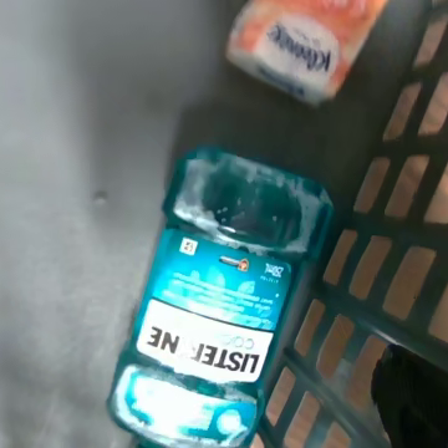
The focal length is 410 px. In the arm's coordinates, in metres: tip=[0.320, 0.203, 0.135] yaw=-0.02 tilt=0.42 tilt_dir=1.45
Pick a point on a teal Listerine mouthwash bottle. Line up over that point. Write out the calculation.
Teal Listerine mouthwash bottle: pixel (223, 299)
Where the gripper would land: (168, 291)
Error right in the picture ≈ 0.024 m
Error up in the picture ≈ -0.003 m
Picture right, in the arm's axes = (cos(yaw), sin(yaw)) = (cos(-0.02), sin(-0.02)) = (1.000, -0.020)
Picture up, in the arm's axes = (-sin(yaw), cos(yaw)) = (0.020, 1.000)
Move = error right * picture right + error up * picture up = 0.024 * (1.000, -0.020) + (-0.003) * (0.020, 1.000) = (0.024, -0.003) m
Target = tip + move = (0.320, 0.203) + (0.024, -0.003) = (0.344, 0.200) m
Length of the move = sqrt(0.024^2 + (-0.003)^2) = 0.024 m
Lined up before moving (within 0.02 m)? 0.024 >= 0.02, so no
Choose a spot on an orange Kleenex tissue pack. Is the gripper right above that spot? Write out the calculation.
Orange Kleenex tissue pack: pixel (308, 36)
Where the gripper would land: (168, 291)
Error right in the picture ≈ 0.064 m
Error up in the picture ≈ 0.118 m
Picture right, in the arm's axes = (cos(yaw), sin(yaw)) = (cos(-0.02), sin(-0.02)) = (1.000, -0.020)
Picture up, in the arm's axes = (-sin(yaw), cos(yaw)) = (0.020, 1.000)
Move = error right * picture right + error up * picture up = 0.064 * (1.000, -0.020) + 0.118 * (0.020, 1.000) = (0.066, 0.117) m
Target = tip + move = (0.320, 0.203) + (0.066, 0.117) = (0.386, 0.320) m
Length of the move = sqrt(0.066^2 + 0.117^2) = 0.134 m
Lined up (within 0.02 m)? 0.134 >= 0.02, so no
